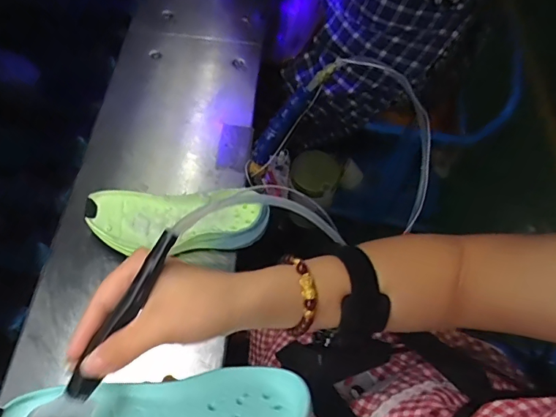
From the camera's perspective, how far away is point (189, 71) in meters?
0.774

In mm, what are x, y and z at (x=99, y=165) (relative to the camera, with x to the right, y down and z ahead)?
(-259, -61, 649)

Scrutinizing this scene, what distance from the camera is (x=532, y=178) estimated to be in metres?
1.548

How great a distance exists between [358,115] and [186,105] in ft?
1.510

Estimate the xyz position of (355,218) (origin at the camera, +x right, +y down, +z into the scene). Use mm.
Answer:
(218, 30, 1352)

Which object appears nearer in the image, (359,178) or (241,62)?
(241,62)

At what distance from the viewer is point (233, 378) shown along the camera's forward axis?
0.359 m

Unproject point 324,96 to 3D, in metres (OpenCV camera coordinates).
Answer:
(0.096, -0.241, 1.026)

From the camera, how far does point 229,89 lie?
2.520ft

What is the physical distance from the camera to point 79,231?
580mm

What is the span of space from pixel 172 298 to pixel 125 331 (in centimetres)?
3.4

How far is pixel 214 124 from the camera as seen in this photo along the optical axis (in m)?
0.716

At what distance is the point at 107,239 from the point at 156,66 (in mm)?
352

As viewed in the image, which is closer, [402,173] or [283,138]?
[283,138]

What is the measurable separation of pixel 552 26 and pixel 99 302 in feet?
3.786

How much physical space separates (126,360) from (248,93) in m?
0.584

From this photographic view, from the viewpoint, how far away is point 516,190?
1.570 metres

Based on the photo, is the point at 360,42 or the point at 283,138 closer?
the point at 283,138

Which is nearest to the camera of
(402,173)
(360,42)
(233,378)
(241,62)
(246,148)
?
(233,378)

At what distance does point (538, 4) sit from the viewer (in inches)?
38.77

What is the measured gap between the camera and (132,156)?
2.170 ft

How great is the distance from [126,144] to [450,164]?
1036 mm

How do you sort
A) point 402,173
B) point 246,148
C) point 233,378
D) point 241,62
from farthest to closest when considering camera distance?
point 402,173, point 241,62, point 246,148, point 233,378
